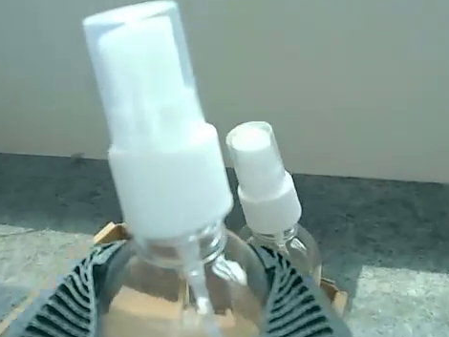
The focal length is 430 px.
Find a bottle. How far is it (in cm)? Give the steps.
Pixel: (266, 188)
Edges: (245, 217), (297, 197)
Span in the image = √((297 - 245)² + (217 - 197)²) = 56 px
True span ≈ 2.3 cm
Distance from the camera = focal length × true span / span in the image = 430 × 2.3 / 56 = 17.7 cm
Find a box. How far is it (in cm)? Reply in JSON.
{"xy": [113, 231], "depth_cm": 27.9}
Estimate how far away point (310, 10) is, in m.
0.326
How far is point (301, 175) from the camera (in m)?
0.393
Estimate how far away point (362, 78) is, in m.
0.341
